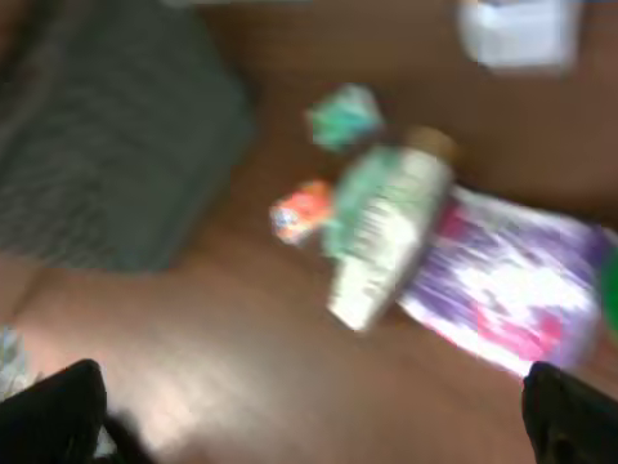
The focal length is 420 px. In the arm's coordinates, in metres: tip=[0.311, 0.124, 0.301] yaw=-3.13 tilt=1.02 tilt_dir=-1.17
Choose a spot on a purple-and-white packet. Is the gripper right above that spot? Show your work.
Purple-and-white packet: at (500, 291)
Going straight down, the gripper lands at: (515, 427)
Error right in the picture ≈ 0.016 m (measured parallel to the ground, though from here the point appears left of the landing spot)
Error up in the picture ≈ 0.091 m
Picture right, in the arm's axes = (cos(yaw), sin(yaw)) = (cos(-3.13), sin(-3.13)) = (-1.000, -0.012)
Picture up, in the arm's axes = (-sin(yaw), cos(yaw)) = (0.012, -1.000)
Move = error right × picture right + error up × picture up = 0.016 × (-1.000, -0.012) + 0.091 × (0.012, -1.000) = (-0.015, -0.091) m
Target = tip + move = (0.311, 0.124) + (-0.015, -0.091) = (0.296, 0.033) m
Length of the move = √((-0.015)² + (-0.091)²) = 0.092 m
Lined up (within 0.02 m)? 0.092 ≥ 0.02, so no
